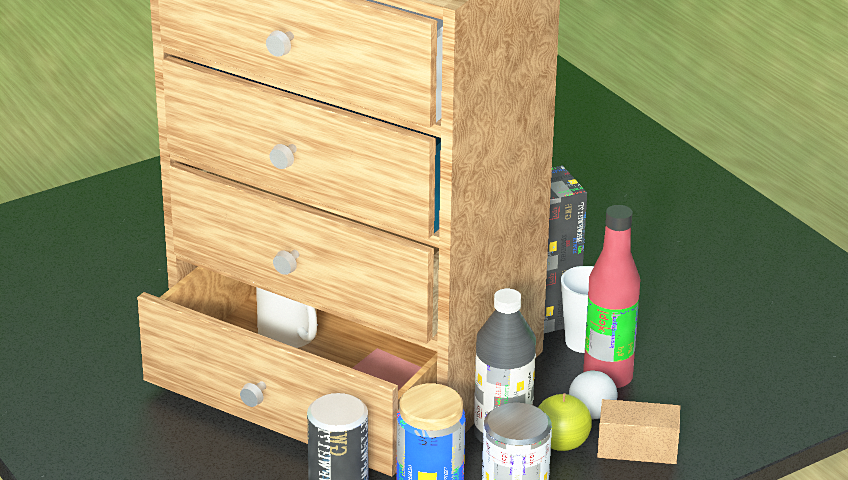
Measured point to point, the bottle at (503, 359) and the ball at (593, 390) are 0.5 feet apart.
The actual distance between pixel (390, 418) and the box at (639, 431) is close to 1.0 feet.
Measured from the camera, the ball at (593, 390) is 8.3 feet away.
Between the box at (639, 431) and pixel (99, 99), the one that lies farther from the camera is pixel (99, 99).
